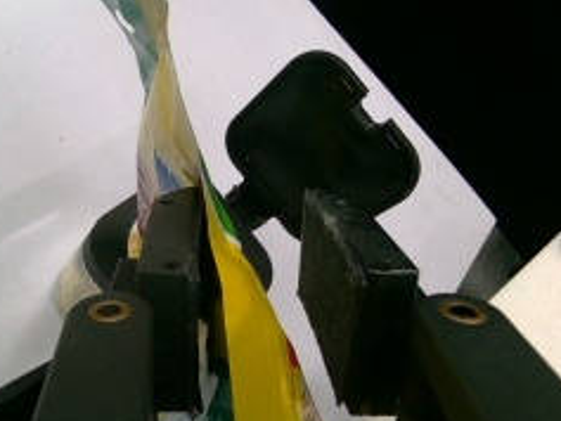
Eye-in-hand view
- the surface at 129,105 camera range: 34cm
- the surface at 318,157 camera range: 23cm
- the surface at 306,98 camera range: 22cm
- the surface at 458,180 camera range: 51cm
